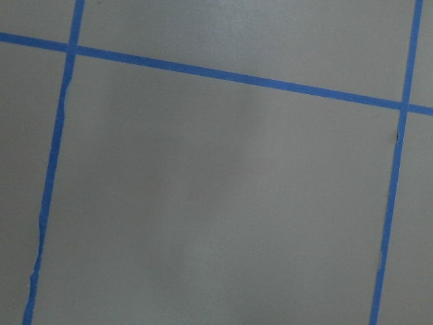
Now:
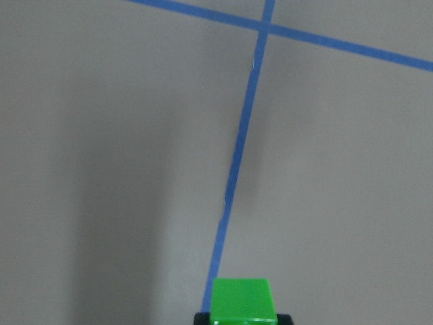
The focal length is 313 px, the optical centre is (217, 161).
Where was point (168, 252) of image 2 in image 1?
[336, 302]
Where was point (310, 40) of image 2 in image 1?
out of view
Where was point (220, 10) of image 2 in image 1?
[368, 92]
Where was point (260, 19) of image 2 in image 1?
[399, 98]
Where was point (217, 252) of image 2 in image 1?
[376, 298]
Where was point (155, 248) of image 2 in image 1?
[325, 300]
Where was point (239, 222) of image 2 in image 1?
[392, 270]
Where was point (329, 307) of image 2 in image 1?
out of view
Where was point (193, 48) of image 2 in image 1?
[347, 125]
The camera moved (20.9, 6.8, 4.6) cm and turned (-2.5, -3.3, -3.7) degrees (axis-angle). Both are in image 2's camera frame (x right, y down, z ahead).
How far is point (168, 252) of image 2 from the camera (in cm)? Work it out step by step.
Same point in image 1: (336, 302)
Lens distortion: small
Corrected for the turn = (336, 302) rotated by (2.5, 3.3, 3.7) degrees = (346, 297)
Shift in x = 346 - 168 = 178 px
Pixels from centre = 346 - 217 = 129 px
Depth = (focal length * move right - pixels from centre * move ahead) / shift = (313 * 20.9 - 129 * 4.6) / 178 = (6541.7 - 593.4) / 178 = 5948.3 / 178 = 33.4 cm
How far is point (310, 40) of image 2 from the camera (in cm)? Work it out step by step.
Same point in image 1: out of view, so can't triangulate
Depth by eye ≈ 32.8 cm
